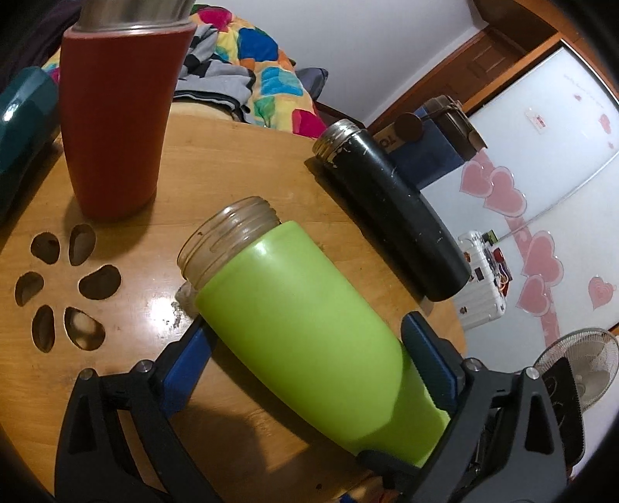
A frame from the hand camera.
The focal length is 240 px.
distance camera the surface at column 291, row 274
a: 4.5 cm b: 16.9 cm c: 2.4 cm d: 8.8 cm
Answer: d
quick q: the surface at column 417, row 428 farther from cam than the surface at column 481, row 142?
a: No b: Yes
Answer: a
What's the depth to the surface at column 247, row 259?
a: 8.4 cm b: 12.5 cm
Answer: a
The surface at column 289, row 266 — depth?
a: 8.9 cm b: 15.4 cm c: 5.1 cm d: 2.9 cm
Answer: a
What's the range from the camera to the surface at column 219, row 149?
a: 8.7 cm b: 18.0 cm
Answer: b
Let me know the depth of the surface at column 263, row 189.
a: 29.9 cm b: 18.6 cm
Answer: b
